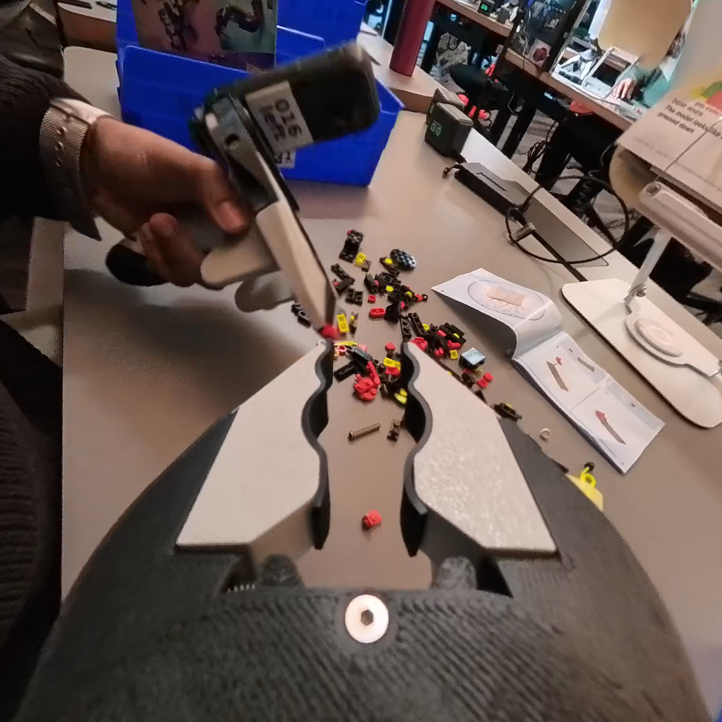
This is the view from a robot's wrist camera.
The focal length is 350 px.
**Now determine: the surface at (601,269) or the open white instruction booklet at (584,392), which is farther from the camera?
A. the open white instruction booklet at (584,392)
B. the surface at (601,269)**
B. the surface at (601,269)

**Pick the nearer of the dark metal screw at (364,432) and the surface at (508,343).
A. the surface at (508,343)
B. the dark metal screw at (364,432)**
B. the dark metal screw at (364,432)

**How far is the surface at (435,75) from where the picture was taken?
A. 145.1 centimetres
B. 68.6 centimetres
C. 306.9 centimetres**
C. 306.9 centimetres

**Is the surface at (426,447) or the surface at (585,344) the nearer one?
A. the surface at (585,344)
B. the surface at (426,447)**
B. the surface at (426,447)

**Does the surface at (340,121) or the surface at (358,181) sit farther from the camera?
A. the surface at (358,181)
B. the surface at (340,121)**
A. the surface at (358,181)

